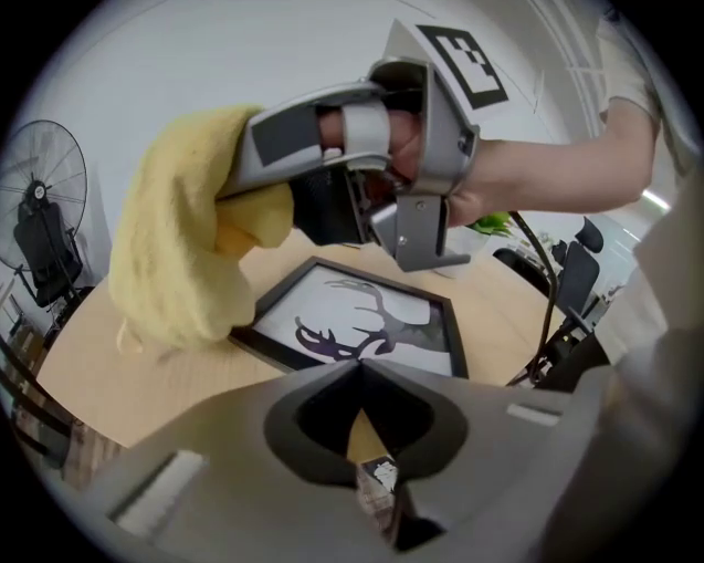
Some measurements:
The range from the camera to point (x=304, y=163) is 0.079 m.
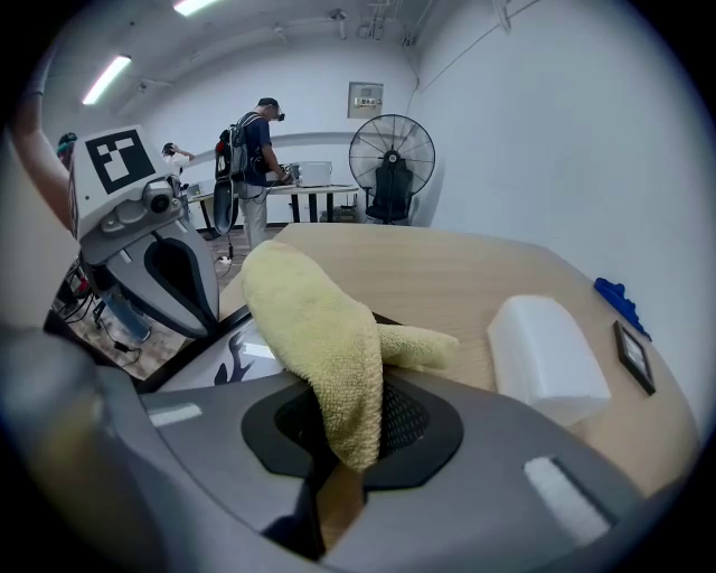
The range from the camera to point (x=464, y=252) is 0.335 m.
